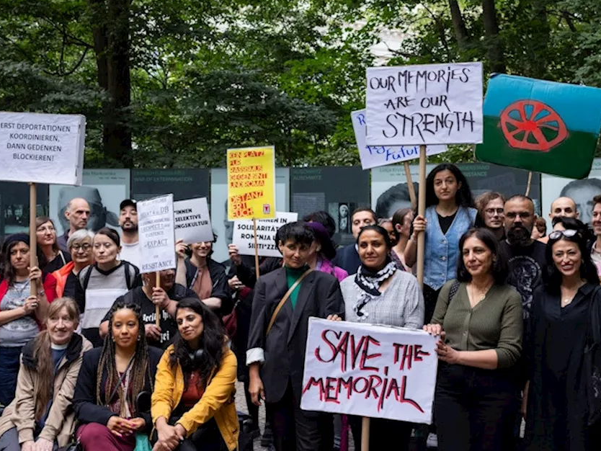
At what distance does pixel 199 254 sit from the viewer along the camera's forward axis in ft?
23.1

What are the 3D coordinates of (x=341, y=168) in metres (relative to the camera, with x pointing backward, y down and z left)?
(-11.14, -0.80, -0.57)

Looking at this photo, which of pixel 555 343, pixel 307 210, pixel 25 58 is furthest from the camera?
pixel 25 58

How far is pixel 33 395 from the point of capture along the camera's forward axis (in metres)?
5.11

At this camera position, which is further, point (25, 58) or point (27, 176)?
point (25, 58)

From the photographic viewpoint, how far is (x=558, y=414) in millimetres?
4287

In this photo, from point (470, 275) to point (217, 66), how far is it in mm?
10849

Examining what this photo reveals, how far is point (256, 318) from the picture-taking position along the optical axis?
16.0ft

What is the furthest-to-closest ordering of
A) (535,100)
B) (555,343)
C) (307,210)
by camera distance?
(307,210), (535,100), (555,343)

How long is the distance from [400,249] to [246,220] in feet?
5.90

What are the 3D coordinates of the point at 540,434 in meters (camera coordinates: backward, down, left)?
(-4.33, 1.17, -1.34)

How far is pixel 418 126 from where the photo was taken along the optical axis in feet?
16.7

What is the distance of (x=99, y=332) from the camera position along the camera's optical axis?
588cm

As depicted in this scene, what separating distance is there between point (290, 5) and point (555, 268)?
13.8 metres

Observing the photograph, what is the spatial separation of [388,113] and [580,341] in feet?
6.22

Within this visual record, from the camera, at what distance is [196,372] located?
4902mm

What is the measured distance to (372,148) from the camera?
5819 millimetres

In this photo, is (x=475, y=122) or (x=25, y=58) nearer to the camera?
(x=475, y=122)

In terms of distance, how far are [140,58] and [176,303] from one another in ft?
29.7

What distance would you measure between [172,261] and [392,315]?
1830 mm

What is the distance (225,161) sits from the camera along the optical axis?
40.8 feet

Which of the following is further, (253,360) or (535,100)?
(535,100)

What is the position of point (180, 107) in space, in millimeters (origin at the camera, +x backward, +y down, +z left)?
(-12808, -1879, 1912)
